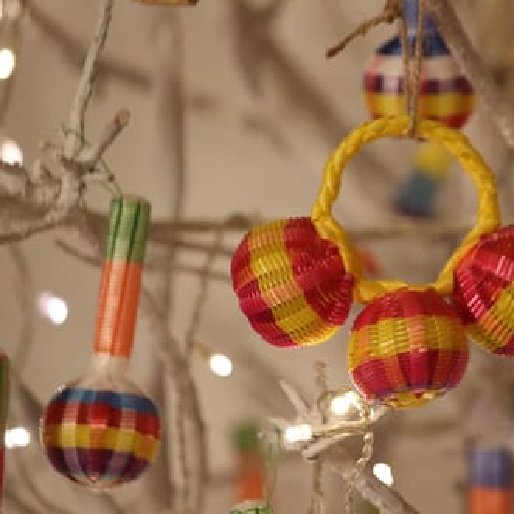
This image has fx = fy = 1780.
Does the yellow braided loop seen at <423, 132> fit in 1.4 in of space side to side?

no

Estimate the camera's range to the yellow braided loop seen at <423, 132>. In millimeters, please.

659 mm

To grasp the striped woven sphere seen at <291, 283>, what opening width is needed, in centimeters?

4.7 cm

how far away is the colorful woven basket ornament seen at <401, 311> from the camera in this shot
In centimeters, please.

62.8 cm

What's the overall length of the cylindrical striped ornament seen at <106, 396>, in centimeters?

10.7 cm

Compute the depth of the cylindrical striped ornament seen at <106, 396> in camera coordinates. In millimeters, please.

650 mm

